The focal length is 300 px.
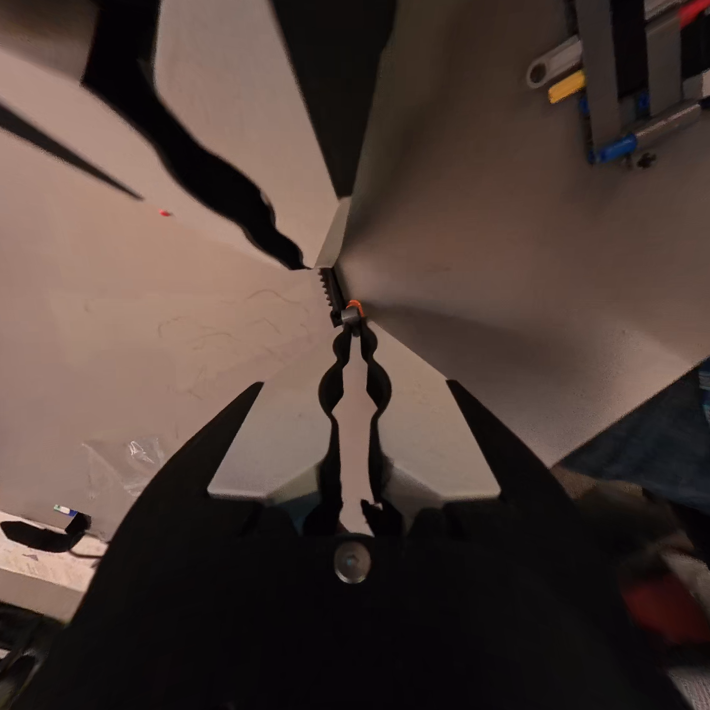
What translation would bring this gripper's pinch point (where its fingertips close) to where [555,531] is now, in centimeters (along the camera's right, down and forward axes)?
(3.8, 4.9, -9.5)

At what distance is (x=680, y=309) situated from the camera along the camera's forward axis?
0.140 m

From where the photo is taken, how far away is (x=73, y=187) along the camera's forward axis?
0.139 meters

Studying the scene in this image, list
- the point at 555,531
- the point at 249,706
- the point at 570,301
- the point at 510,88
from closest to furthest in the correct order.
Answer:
the point at 249,706 → the point at 555,531 → the point at 510,88 → the point at 570,301

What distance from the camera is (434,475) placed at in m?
0.067

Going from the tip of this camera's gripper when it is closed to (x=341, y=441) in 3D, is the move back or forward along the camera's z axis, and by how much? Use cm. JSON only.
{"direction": "forward", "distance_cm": 6.2}

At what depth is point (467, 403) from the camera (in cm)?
8.6

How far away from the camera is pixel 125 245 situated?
152mm

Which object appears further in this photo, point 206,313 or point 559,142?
point 206,313

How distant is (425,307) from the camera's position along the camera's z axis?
15.3 cm

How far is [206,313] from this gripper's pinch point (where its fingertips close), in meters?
0.086

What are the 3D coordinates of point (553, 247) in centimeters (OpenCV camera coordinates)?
(8.8, -4.8, 13.2)

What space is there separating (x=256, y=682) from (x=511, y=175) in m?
0.159

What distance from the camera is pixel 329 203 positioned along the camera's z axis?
2.92 inches

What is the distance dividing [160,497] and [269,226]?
8.8 centimetres

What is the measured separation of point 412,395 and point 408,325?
0.251 feet

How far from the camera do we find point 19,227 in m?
0.152

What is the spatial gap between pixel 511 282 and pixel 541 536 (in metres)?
0.117

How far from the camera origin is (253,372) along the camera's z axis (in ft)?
0.616

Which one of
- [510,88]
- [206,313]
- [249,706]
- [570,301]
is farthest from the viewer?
[206,313]

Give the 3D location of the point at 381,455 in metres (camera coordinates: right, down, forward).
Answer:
(0.006, 0.024, 0.071)

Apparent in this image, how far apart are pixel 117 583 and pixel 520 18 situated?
0.181m

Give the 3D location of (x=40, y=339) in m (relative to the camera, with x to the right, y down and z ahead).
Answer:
(-0.202, -0.010, 0.191)

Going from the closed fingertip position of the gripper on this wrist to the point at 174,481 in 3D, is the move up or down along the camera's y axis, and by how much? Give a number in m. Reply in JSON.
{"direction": "down", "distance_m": 0.043}

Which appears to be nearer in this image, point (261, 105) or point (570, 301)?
point (261, 105)

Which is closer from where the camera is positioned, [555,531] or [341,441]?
[555,531]
